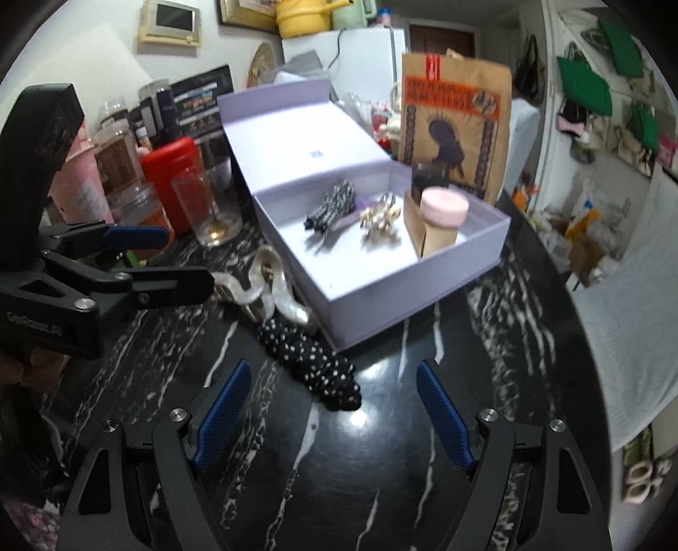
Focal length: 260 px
1. Give me the range from the camera to point (x=317, y=391).
roughly 0.165m
2. If I'm looking through this camera, how far away is point (x=476, y=276)?
roughly 0.252m
3. Depth reading at point (x=367, y=71)?
roughly 0.772m
4. What is the distance between the camera and point (x=321, y=136)?
roughly 0.374m
